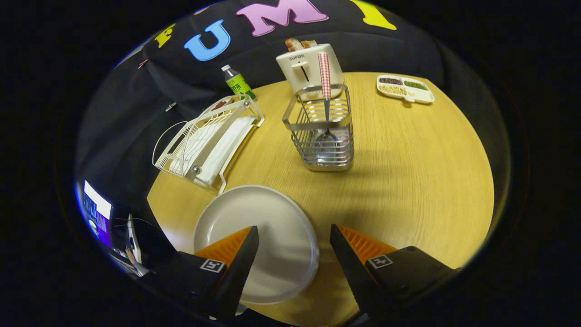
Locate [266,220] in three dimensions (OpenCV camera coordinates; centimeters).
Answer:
(-4.0, 8.1, 19.6)

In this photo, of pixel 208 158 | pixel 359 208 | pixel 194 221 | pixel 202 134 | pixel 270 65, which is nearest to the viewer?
pixel 359 208

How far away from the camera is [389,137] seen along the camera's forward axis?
0.207m

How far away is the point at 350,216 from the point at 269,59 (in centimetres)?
75.6

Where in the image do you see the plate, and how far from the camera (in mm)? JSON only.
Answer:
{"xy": [281, 236], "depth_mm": 175}

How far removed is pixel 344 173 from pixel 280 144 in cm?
14.8

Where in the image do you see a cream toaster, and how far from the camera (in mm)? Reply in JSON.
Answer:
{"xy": [302, 68], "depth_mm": 244}

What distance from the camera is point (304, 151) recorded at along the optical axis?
19.2 centimetres

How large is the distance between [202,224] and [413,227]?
12.43 inches

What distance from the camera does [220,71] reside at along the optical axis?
582mm

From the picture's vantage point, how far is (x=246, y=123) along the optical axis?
1.221ft

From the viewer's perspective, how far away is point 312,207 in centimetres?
19.5

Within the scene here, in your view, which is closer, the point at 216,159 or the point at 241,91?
the point at 216,159

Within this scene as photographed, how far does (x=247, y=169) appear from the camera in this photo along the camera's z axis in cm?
28.9

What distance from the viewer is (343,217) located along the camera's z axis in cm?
17.1

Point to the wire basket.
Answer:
(321, 131)

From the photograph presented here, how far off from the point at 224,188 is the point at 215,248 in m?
0.207

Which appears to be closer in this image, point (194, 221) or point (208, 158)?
point (194, 221)

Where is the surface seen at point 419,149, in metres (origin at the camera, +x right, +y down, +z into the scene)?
(0.197, -0.037, 0.172)

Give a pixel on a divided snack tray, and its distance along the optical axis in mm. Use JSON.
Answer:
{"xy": [405, 89], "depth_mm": 233}

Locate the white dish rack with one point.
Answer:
(206, 143)

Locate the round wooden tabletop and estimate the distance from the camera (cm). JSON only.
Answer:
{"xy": [408, 172], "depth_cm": 16.4}

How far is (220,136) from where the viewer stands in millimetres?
251
